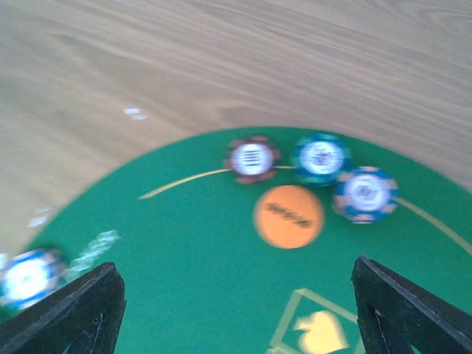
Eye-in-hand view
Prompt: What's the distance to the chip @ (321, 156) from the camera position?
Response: 22.3 cm

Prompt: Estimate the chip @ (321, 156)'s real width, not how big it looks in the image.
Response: 4.4 cm

